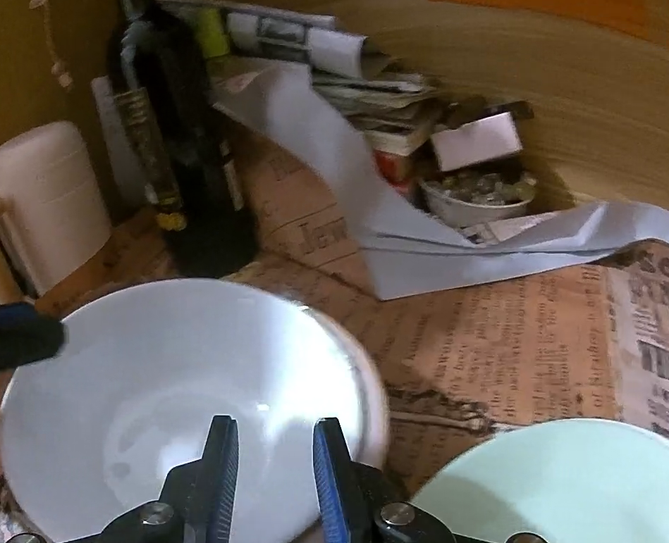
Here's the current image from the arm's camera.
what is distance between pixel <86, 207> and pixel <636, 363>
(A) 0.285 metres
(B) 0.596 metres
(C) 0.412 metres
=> C
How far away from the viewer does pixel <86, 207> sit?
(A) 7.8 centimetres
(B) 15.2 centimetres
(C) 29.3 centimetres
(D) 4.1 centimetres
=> C
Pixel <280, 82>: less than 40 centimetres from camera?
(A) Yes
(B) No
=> A
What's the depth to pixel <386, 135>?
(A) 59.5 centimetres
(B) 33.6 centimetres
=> B
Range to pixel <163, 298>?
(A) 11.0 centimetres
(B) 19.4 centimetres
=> B
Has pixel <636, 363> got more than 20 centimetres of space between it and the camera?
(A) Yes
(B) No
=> A
